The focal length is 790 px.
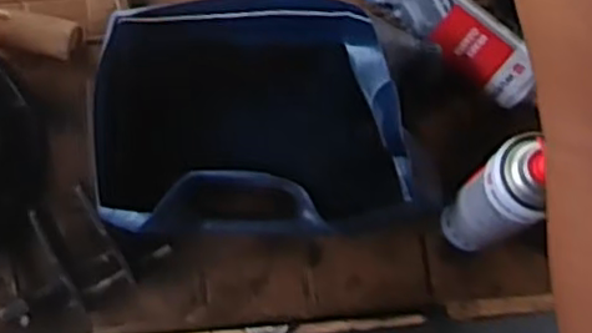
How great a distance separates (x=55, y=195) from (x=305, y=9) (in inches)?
12.86

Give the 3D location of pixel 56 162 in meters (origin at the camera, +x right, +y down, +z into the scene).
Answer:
(-0.254, -0.004, 0.821)

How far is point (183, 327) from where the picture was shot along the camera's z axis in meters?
0.797

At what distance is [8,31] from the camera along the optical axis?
2.667ft

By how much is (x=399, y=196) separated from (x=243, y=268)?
0.585 ft

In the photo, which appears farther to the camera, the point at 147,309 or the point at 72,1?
the point at 72,1

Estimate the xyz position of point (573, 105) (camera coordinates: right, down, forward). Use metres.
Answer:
(0.096, -0.021, 0.277)

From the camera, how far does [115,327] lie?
31.54 inches

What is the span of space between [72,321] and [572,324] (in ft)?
1.962

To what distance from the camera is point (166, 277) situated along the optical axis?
806 mm

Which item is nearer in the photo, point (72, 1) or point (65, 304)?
point (65, 304)

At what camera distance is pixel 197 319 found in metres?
0.797

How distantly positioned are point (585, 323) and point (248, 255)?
559 mm

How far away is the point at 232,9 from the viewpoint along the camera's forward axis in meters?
0.747

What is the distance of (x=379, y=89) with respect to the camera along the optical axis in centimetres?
83.4

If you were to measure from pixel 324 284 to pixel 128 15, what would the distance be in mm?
333

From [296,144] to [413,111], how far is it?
0.126 meters

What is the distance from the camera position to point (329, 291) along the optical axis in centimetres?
81.1

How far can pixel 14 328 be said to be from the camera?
0.797 m

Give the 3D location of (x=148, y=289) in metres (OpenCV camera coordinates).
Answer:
(-0.150, 0.125, 0.799)
